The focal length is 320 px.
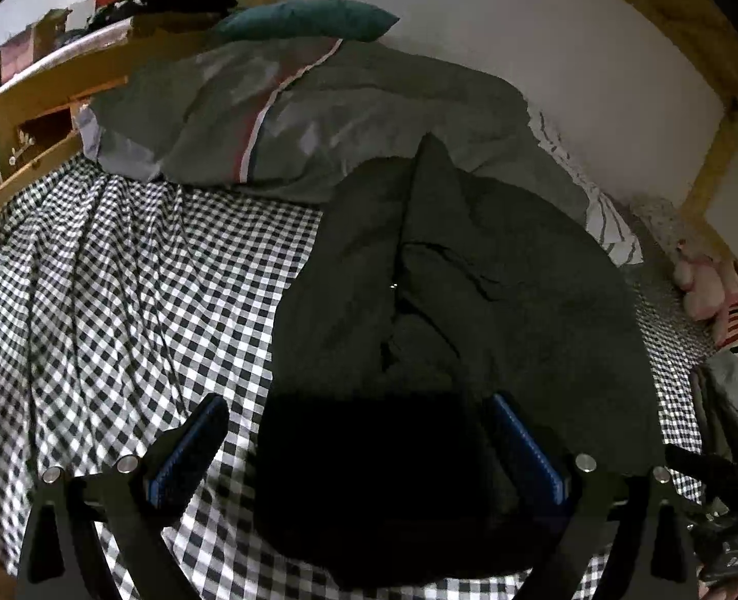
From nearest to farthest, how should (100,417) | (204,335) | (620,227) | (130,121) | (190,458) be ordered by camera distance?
(190,458)
(100,417)
(204,335)
(130,121)
(620,227)

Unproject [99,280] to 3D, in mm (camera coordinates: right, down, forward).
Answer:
(-263, -22, 222)

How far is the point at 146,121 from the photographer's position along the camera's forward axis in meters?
0.308

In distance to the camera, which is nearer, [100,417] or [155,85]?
[100,417]

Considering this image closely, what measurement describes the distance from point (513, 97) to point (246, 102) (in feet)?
2.599

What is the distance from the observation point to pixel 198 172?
33.2 cm

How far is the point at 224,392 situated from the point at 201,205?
10.21 inches

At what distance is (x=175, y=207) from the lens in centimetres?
32.9

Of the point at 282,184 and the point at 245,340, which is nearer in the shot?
the point at 245,340

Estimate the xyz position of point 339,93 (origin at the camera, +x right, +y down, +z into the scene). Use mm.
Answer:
(-41, -302, 384)

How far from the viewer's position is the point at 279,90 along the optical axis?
35.8 cm

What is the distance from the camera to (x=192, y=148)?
0.325m

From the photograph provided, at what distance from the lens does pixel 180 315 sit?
233 millimetres

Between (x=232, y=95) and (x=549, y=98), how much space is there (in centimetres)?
109.2

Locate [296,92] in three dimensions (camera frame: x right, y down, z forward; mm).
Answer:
(-98, -294, 364)

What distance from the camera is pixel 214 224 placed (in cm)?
32.9

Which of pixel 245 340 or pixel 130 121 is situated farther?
pixel 130 121

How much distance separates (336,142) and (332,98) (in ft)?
0.312

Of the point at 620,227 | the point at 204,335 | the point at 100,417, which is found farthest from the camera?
the point at 620,227

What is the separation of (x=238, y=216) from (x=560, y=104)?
3.909ft

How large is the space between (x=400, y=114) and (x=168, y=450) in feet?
1.485

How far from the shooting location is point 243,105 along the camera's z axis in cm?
33.9

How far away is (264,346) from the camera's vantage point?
0.241 meters
